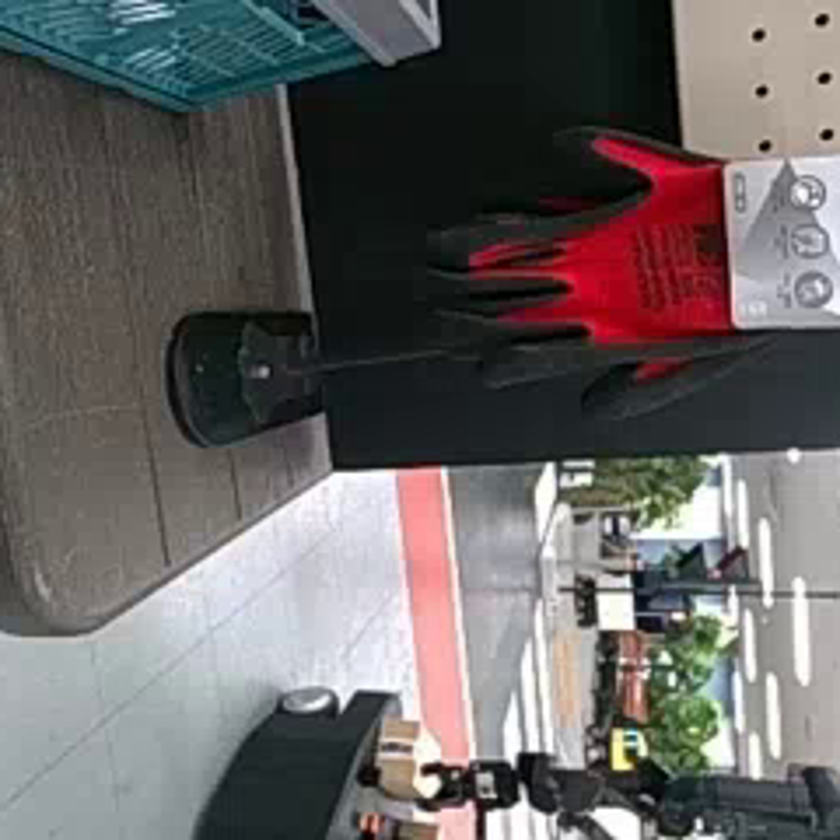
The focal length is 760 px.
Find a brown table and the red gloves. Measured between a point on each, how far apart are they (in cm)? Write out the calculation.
Brown table: pixel (82, 351), depth ≈ 35.0 cm
Red gloves: pixel (624, 264), depth ≈ 35.4 cm
Difference across the image ≈ 25.5 cm
Depth difference = 35.4 - 35.0 = 0.4 cm
Straight-line distance = √(difference across the image² + depth difference²) = √(25.5² + 0.4²) = 25.5 cm
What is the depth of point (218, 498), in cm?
45.7
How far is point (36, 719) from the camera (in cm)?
128.3
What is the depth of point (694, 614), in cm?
448.0
